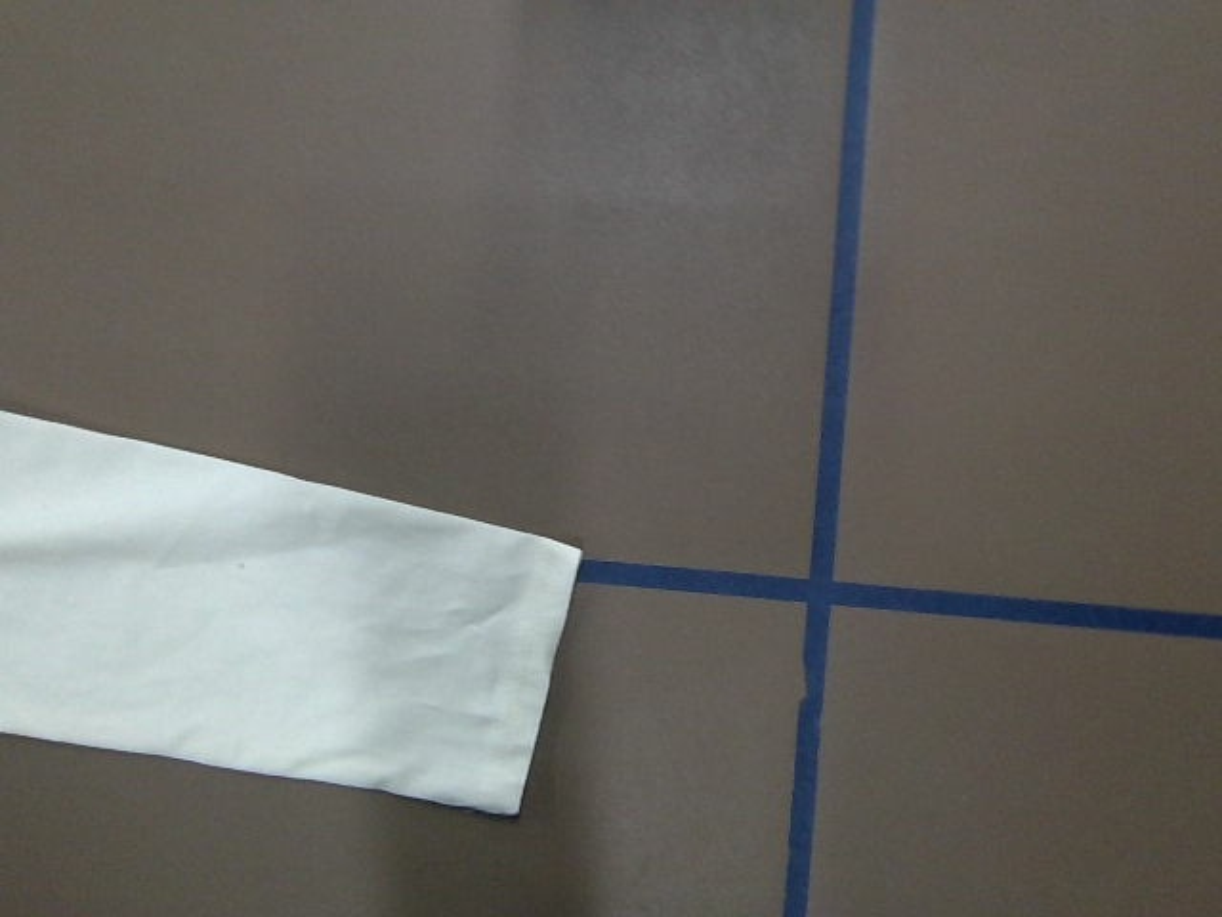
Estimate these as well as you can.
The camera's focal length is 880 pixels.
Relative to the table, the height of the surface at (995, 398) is 0.0 centimetres.
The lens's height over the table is 37.7 centimetres.
